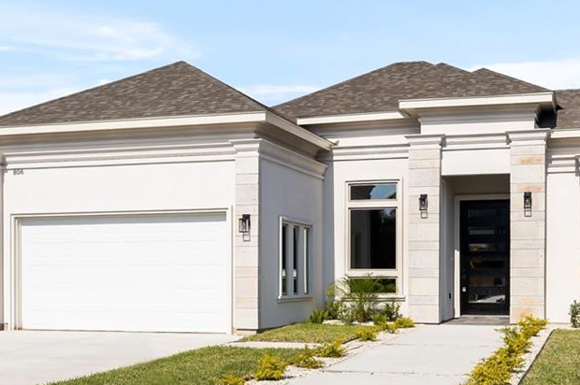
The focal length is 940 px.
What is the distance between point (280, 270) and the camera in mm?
20040

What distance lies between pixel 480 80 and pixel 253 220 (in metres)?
6.98

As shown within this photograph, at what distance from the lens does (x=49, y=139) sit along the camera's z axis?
20.5m

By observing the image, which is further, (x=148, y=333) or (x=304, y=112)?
(x=304, y=112)

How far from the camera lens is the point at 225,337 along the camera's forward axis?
59.9 feet

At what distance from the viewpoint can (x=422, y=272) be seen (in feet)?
69.8

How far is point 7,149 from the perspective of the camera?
20889 mm

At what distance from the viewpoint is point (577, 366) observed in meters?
13.3

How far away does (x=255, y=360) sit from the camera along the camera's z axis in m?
14.3

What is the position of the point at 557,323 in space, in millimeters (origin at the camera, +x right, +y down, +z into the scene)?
(6080, 2994, 21095)

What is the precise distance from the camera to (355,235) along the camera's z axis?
73.7 ft

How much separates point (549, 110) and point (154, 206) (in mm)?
9600

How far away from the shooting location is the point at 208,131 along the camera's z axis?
19.5 metres

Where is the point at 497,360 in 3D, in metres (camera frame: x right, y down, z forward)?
(2.90, 2.35, 13.00)

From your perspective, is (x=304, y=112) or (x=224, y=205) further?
(x=304, y=112)

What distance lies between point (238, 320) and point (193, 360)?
4459 millimetres

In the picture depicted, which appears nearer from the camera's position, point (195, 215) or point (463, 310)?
point (195, 215)

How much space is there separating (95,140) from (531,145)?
9488 millimetres

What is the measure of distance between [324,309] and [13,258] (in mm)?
7185

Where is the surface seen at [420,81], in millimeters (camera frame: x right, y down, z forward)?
(3366, -2860, 24028)

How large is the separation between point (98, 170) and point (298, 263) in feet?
16.1
